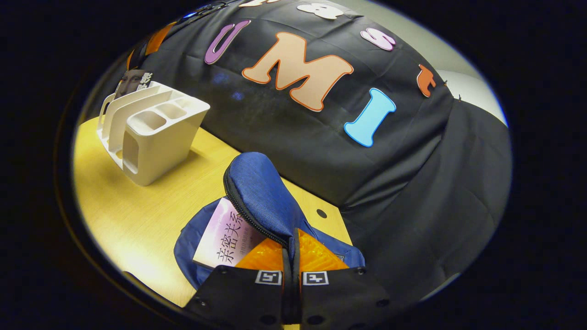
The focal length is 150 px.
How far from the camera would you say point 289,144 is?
0.58 meters

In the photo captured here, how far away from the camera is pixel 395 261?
1.480ft

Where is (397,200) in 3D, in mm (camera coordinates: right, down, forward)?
(569, 192, 635)

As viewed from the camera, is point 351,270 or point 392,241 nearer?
point 351,270

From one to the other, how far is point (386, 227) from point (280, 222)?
2.538 feet

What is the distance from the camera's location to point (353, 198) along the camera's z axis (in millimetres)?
692

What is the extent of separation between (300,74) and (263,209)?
55.6 cm

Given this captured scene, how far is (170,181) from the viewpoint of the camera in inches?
9.70

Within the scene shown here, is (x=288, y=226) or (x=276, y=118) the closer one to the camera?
(x=288, y=226)

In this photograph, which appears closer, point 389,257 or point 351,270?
point 351,270

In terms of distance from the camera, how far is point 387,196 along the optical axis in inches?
26.21

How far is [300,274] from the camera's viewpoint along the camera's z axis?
67 millimetres

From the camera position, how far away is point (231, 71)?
446 millimetres

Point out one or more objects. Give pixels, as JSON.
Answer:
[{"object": "blue schoolbag", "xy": [192, 256]}]

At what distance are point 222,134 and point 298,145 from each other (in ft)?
1.12

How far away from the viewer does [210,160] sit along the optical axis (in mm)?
426

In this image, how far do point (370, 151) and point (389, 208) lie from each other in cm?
38.6

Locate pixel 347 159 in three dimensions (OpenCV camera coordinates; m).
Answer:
(0.238, -0.048, 0.607)
